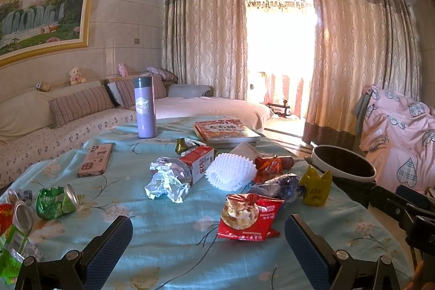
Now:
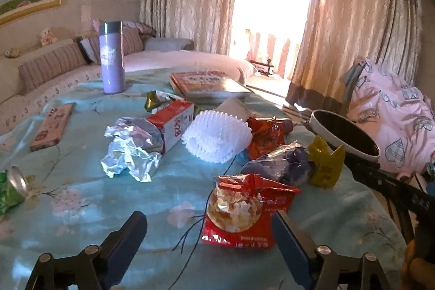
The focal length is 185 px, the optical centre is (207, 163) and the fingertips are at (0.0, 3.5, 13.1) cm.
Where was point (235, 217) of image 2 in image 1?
[239, 220]
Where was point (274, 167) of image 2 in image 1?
[269, 189]
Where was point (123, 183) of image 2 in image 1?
[161, 204]
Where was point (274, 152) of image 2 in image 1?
[270, 179]
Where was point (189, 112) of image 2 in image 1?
[210, 155]
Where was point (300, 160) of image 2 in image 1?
[291, 184]
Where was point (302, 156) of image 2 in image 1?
[293, 181]
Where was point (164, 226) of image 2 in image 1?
[191, 230]
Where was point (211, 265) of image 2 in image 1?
[224, 253]
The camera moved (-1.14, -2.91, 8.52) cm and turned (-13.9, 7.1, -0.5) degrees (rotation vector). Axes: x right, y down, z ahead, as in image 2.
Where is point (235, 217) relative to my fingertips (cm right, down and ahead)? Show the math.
Same point in image 1: (239, 220)
Lens distortion: small
Corrected for the turn = (239, 220) rotated by (13.9, -7.1, 0.5) degrees = (215, 173)
Parallax in y = 173 - 217 = -44 px
Pixels from centre = 173 - 163 = 10 px
Depth = (focal length × move down - pixels from centre × move ahead) / parallax = (185 × (-2.91) - 10 × 8.52) / (-44) = (-538.35 - 85.2) / (-44) = -623.55 / (-44) = 14.2 cm
Right of the camera ≈ 2.3 cm
Down from the camera ≈ 4.4 cm
Offset = (right, down, depth) - fingertips = (2.3, 4.4, 14.2) - (0.0, 3.5, 13.1) = (2.3, 0.9, 1.1) cm
Between the fingers? maybe
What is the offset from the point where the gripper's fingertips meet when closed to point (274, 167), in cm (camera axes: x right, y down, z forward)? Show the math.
Same point in image 1: (269, 189)
Lens distortion: small
Corrected for the turn = (269, 189) rotated by (13.9, -7.1, 0.5) degrees = (244, 144)
Parallax in x = 244 - 274 = -30 px
Pixels from centre = 244 - 207 = 37 px
Depth = (focal length × move right - pixels from centre × move ahead) / parallax = (185 × (-1.14) - 37 × 8.52) / (-30) = (-210.9 - 315.24) / (-30) = -526.14 / (-30) = 17.5 cm
Right of the camera ≈ 6.6 cm
Down from the camera ≈ 0.4 cm
Offset = (right, down, depth) - fingertips = (6.6, 0.4, 17.5) - (0.0, 3.5, 13.1) = (6.6, -3.1, 4.4) cm
Between the fingers? no
